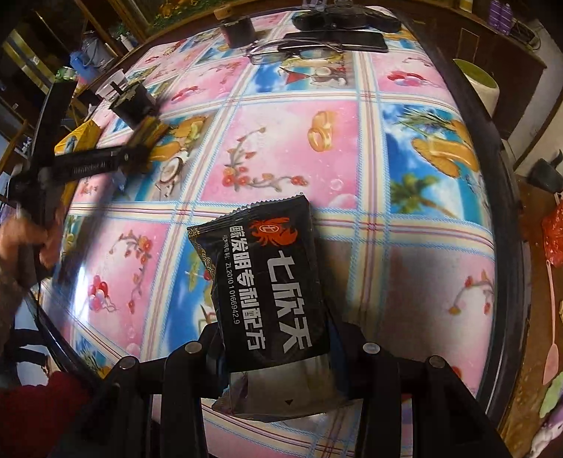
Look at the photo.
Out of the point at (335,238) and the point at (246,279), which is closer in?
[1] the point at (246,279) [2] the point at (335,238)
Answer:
1
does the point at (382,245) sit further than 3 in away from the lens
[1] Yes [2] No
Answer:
1
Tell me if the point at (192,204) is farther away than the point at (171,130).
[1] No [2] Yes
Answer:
1
